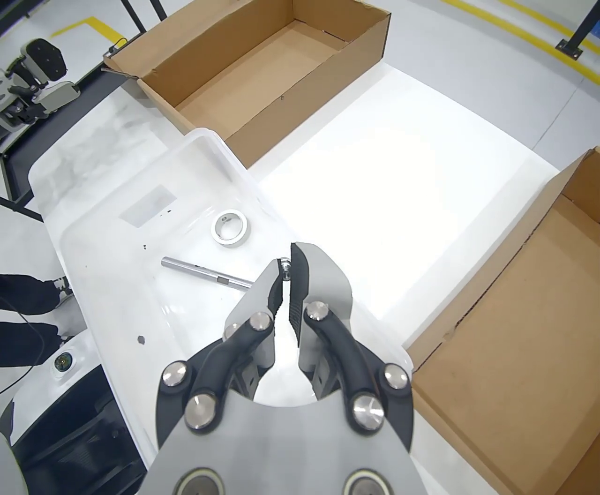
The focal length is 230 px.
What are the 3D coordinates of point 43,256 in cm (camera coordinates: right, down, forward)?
(-91.6, 4.2, 77.5)

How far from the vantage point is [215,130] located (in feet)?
1.214

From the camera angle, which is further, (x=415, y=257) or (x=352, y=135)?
(x=352, y=135)

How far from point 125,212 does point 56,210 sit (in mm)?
245

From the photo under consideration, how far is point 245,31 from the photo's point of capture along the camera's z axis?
37.8cm

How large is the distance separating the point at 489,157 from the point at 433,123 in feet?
0.290

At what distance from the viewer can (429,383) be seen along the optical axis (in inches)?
8.57

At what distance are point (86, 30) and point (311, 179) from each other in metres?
2.035

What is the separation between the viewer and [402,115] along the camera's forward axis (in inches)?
12.85

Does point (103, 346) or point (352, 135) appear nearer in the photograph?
point (103, 346)

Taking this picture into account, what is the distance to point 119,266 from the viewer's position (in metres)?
0.262

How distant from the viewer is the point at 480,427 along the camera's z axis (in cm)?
20.0

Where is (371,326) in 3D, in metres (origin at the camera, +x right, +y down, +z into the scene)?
(0.057, 0.061, 0.167)

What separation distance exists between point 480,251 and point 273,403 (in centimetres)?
28.8

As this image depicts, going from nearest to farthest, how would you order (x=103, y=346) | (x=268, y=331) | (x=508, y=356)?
1. (x=268, y=331)
2. (x=103, y=346)
3. (x=508, y=356)

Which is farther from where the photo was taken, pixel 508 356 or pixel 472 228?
pixel 472 228

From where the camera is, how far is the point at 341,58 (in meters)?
0.300

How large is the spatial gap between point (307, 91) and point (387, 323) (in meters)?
0.313

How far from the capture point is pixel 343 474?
0.046m

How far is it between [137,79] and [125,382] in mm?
407

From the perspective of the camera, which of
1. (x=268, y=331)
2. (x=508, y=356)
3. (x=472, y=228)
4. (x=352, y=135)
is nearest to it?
(x=268, y=331)

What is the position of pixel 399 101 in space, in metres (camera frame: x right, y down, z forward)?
(0.160, -0.217, 0.334)

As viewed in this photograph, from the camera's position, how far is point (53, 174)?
15.30 inches
